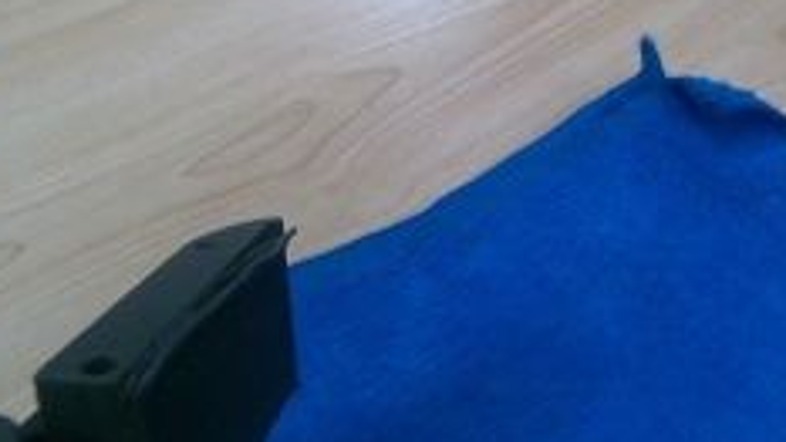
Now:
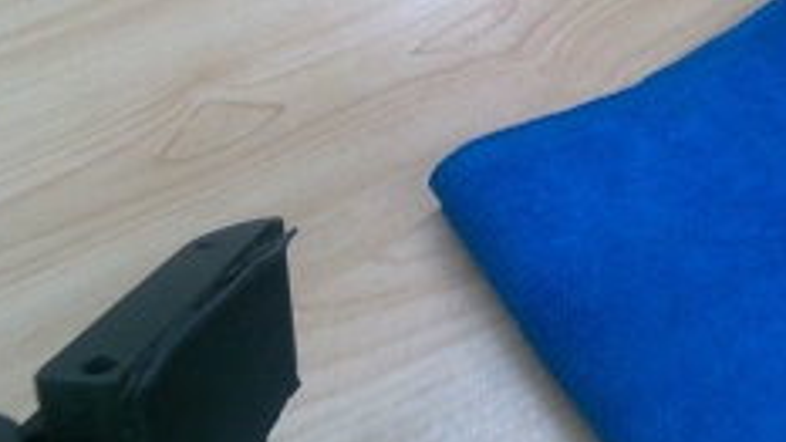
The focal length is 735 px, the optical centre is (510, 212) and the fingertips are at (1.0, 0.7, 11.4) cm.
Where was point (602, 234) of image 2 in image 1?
[343, 408]
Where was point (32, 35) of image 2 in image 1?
out of view
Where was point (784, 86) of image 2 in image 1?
[593, 204]
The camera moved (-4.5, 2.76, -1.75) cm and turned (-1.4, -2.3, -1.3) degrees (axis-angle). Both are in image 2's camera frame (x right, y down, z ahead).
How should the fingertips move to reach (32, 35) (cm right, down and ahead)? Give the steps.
In image 1: out of view, so can't triangulate
Depth ≈ 18.9 cm
Right of the camera ≈ -12.5 cm
Down from the camera ≈ -4.6 cm
From the fingertips = (right, down, depth) - fingertips = (-12.5, -4.6, 18.9) - (1.0, 0.7, 11.4) = (-13.5, -5.3, 7.5) cm
Between the fingers? no
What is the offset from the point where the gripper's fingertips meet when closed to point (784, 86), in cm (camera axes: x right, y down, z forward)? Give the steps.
In image 1: (593, 204)
Lens distortion: small
With the camera's turn undone = (593, 204) rotated by (1.4, 2.3, 1.3) degrees = (623, 188)
Disparity in x = 623 - 784 = -161 px
Pixels from centre = 623 - 510 = 113 px
Depth = (focal length · move right - pixels from centre · move ahead) / disparity = (735 · (-4.5) - 113 · (-1.75)) / (-161) = (-3307.5 - (-197.75)) / (-161) = -3109.75 / (-161) = 19.3 cm
Right of the camera = (x - centre x) · depth / focal length = (784 - 510) · 19.3 / 735 = 7.2 cm
Down from the camera = (y - centre y) · depth / focal length = (86 - 212) · 19.3 / 735 = -3.3 cm
From the fingertips = (right, down, depth) - fingertips = (7.2, -3.3, 19.3) - (1.0, 0.7, 11.4) = (6.2, -4.0, 7.9) cm
Between the fingers? no
